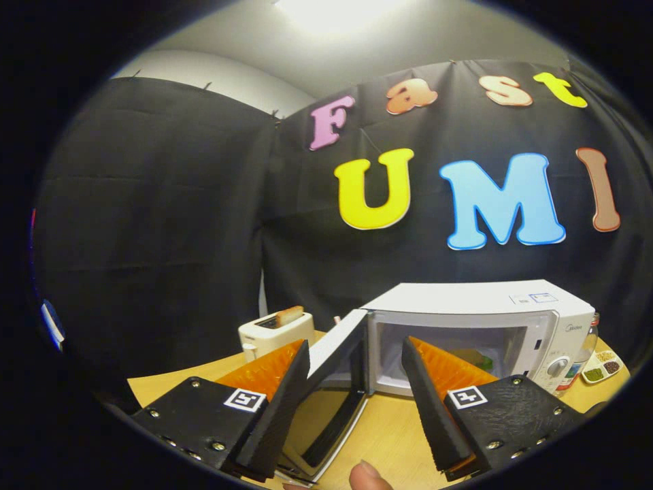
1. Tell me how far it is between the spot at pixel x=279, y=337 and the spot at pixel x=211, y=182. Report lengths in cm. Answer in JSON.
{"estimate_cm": 82.8}
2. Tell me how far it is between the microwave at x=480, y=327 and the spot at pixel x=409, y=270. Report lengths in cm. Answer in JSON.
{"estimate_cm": 38.1}
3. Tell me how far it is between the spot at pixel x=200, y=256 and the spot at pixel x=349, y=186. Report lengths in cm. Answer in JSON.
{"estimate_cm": 68.6}
